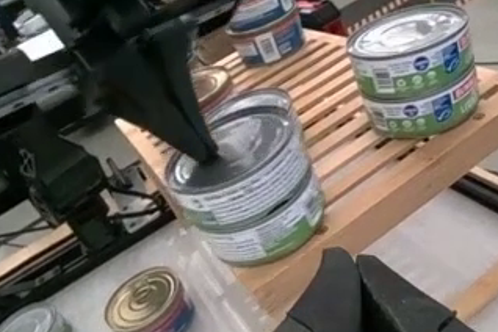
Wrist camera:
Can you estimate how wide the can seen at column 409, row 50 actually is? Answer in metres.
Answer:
0.079 m
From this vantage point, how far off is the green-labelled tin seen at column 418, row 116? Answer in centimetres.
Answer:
35.0 cm
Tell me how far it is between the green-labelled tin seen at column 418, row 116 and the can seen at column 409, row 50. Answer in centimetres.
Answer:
4.7 cm
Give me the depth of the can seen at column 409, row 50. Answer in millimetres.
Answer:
328 mm
